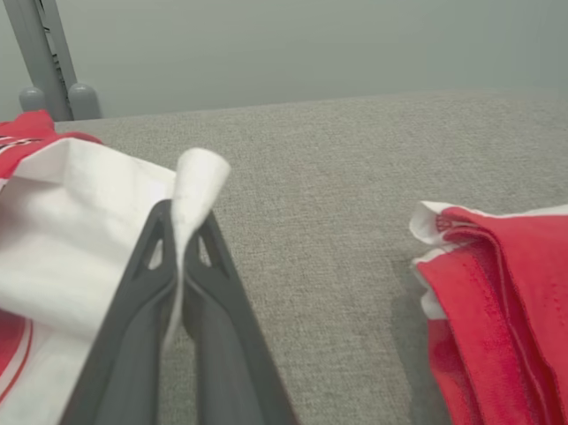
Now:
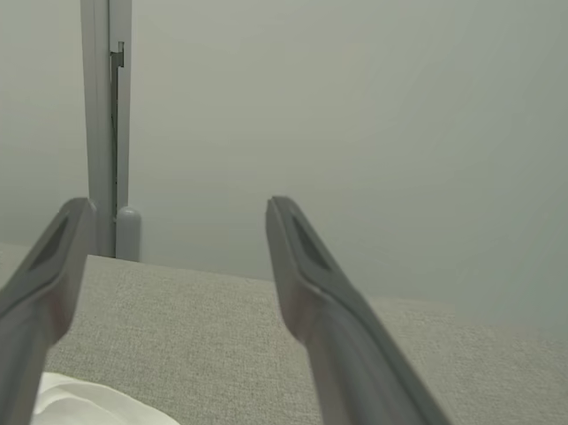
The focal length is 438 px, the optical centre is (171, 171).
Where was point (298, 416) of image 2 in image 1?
[283, 221]
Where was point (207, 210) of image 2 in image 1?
[166, 67]
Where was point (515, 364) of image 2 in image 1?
[537, 124]
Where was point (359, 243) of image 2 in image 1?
[339, 69]
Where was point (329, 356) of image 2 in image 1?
on the gripper
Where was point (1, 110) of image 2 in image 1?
out of view
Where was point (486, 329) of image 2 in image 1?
[496, 98]
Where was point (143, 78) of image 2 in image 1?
out of view
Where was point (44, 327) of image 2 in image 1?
on the gripper
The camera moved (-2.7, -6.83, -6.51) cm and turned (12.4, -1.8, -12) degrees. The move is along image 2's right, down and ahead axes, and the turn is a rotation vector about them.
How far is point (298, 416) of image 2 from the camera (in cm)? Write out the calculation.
In image 1: (283, 221)
Lens distortion: small
Corrected for the turn = (283, 221) rotated by (-12.4, 1.8, 12) degrees = (280, 347)
Disparity in y = 347 − 416 = -69 px
Pixels from centre = 347 − 171 = 176 px
Depth = (focal length × move down − pixels from centre × move ahead) ÷ disparity = (438 × (-6.83) − 176 × (-6.51)) ÷ (-69) = (-2991.54 − (-1145.76)) ÷ (-69) = -1845.78 ÷ (-69) = 26.8 cm
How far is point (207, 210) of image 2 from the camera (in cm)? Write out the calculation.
In image 1: (166, 67)
Lens distortion: small
Corrected for the turn = (166, 67) rotated by (-12.4, 1.8, 12) degrees = (191, 166)
Disparity in y = 166 − 210 = -44 px
Pixels from centre = 166 − 171 = -5 px
Depth = (focal length × move down − pixels from centre × move ahead) ÷ disparity = (438 × (-6.83) − (-5) × (-6.51)) ÷ (-44) = (-2991.54 − 32.55) ÷ (-44) = -3024.09 ÷ (-44) = 68.7 cm
